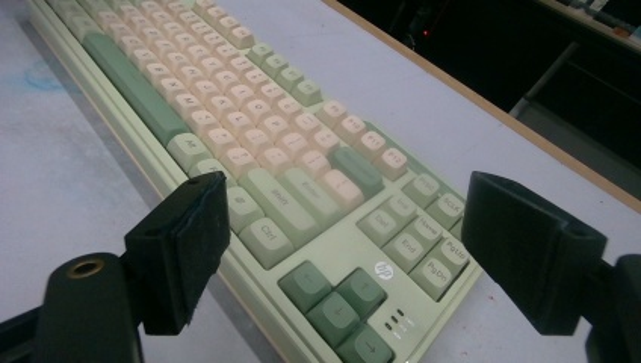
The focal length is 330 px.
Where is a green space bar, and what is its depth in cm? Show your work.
Location: (159, 117)
Opposite edges: (123, 95), (144, 77)
Size in the image = √((144 − 123)² + (95 − 77)²) = 28 px
Real size ≈ 1.7 cm
Depth = focal length × real size ÷ size in the image = 330 × 1.7 ÷ 28 = 20.0 cm
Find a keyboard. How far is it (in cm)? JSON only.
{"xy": [349, 271], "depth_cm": 16.2}
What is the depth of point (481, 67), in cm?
163.5
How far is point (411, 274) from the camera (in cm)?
17.0
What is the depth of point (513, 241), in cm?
8.1
